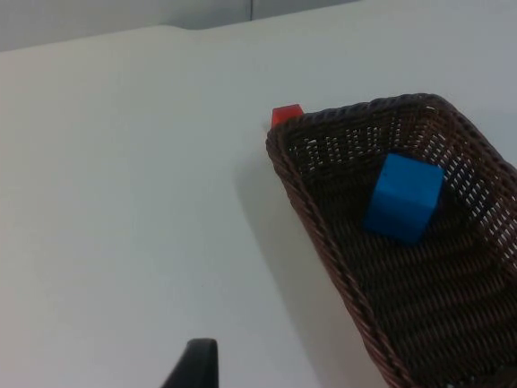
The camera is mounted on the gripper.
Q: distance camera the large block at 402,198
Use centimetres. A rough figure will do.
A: Approximately 45 centimetres.
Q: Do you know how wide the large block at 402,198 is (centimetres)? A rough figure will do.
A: Approximately 5 centimetres.
